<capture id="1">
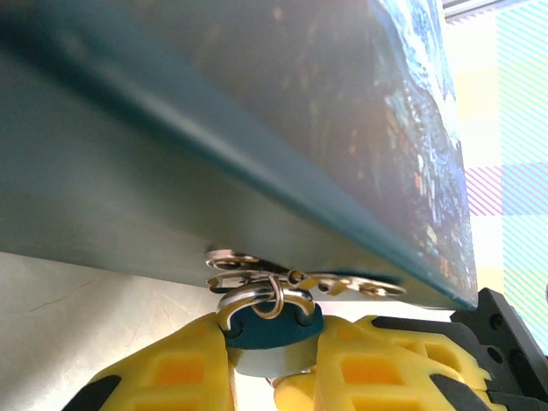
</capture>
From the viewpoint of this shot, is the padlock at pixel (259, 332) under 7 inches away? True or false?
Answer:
True
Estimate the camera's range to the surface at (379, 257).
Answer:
Maybe 2.4 inches.
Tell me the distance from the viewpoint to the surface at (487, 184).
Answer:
23.7 inches.
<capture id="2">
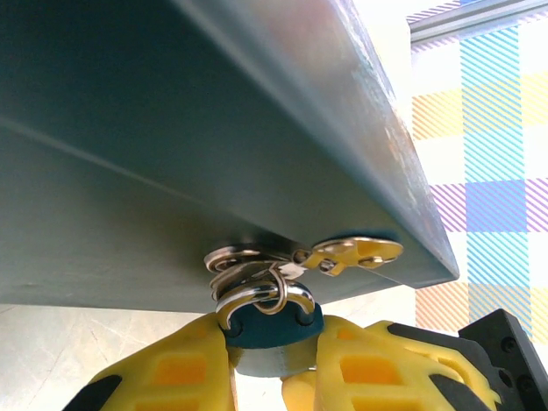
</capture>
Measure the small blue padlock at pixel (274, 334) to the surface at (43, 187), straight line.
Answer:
Best guess: 2.2 inches.
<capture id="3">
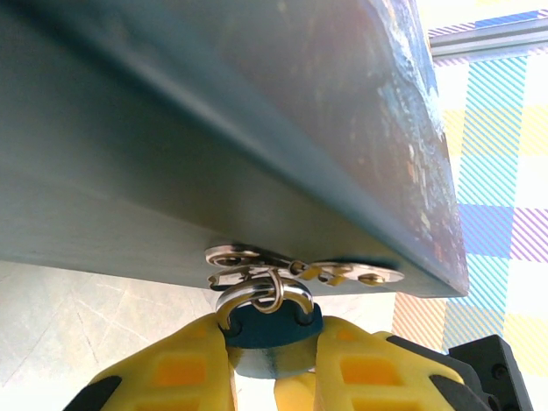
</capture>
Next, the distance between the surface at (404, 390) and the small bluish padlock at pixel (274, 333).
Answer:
About 1.2 inches, straight-line.
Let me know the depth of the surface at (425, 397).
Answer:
The camera is 2.2 inches from the surface at (425, 397).
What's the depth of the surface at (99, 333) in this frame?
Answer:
Close to 4.9 inches.
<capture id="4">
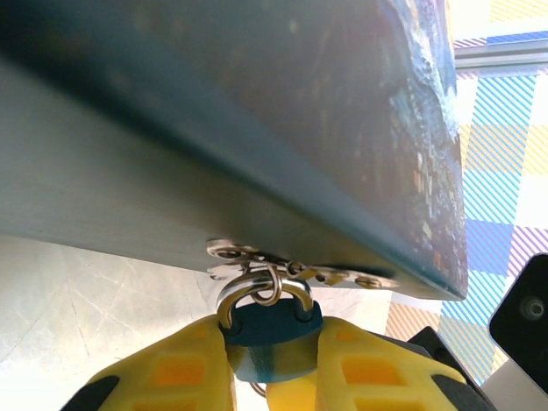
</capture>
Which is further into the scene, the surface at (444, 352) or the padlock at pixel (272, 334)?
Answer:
That's the surface at (444, 352).
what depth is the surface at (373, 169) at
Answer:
2.5 inches from the camera.
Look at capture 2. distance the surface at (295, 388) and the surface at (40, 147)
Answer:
Roughly 3.9 inches.
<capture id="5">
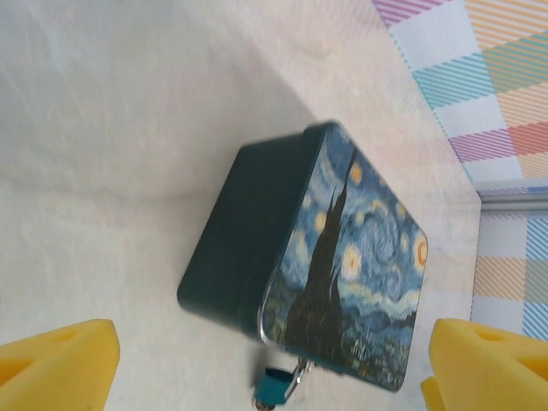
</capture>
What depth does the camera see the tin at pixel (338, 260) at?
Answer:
It's 7.7 inches away.
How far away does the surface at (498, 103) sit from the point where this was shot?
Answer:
That's 20.2 inches.
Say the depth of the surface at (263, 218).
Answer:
The camera is 7.3 inches from the surface at (263, 218).
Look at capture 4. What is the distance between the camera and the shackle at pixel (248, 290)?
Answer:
The shackle at pixel (248, 290) sits about 2.9 inches away.
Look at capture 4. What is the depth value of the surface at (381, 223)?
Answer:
I'd estimate 2.5 inches.
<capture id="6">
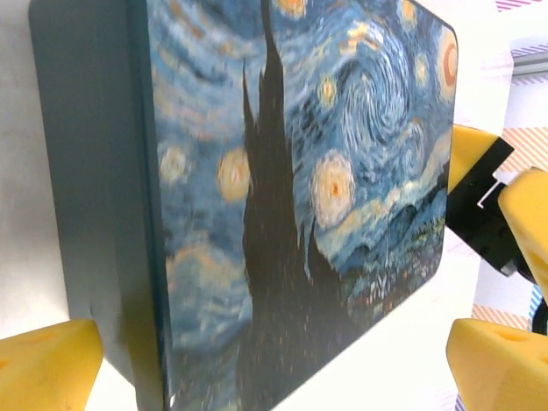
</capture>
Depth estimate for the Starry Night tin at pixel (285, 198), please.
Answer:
It's 3.6 inches away.
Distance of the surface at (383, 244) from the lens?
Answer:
It's roughly 5.4 inches from the lens.
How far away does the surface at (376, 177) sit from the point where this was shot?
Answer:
It's about 4.9 inches away.
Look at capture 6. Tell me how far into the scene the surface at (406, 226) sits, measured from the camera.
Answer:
It's 5.9 inches away.
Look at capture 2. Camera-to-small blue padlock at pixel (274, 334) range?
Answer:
I'd say 3.0 inches.
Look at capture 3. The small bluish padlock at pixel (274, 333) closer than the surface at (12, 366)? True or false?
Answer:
True
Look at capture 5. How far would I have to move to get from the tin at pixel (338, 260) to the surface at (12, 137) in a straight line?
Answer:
Straight line: 6.7 inches.
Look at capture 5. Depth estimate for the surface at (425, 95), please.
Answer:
Maybe 21.1 inches.
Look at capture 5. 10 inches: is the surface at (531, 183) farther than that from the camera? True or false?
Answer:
True
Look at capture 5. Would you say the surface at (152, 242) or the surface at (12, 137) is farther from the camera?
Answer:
The surface at (152, 242) is deeper.
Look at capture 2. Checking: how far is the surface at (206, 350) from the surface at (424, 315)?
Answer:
25.8 inches
